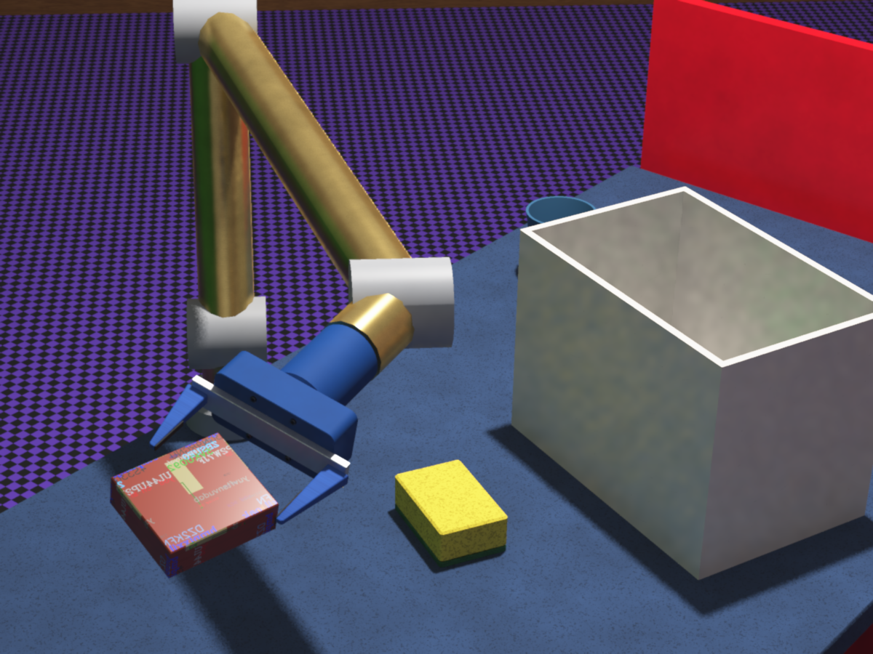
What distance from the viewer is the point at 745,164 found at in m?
2.34

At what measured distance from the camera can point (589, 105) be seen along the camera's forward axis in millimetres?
4384

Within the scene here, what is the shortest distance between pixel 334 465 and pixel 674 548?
48.6 cm

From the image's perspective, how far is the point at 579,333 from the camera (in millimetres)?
1682

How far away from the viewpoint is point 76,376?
321.7 centimetres

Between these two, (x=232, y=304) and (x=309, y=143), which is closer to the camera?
(x=309, y=143)

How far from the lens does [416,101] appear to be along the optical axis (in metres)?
4.38

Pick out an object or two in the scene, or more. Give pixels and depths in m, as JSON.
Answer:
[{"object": "sponge", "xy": [450, 513], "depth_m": 1.629}]

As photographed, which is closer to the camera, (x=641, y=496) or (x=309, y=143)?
(x=309, y=143)

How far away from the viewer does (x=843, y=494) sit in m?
1.67

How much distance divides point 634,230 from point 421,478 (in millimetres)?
339

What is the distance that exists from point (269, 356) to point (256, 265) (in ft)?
1.20

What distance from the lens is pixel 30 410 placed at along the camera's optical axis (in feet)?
10.22

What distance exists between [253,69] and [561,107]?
9.261 ft

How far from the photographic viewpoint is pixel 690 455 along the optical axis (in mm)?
1577

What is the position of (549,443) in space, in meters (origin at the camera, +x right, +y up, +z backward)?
(0.111, -0.115, -1.778)

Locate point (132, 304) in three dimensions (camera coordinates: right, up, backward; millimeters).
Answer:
(-580, 44, -3458)

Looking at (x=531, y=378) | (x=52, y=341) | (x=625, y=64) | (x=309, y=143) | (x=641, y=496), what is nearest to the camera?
(x=309, y=143)
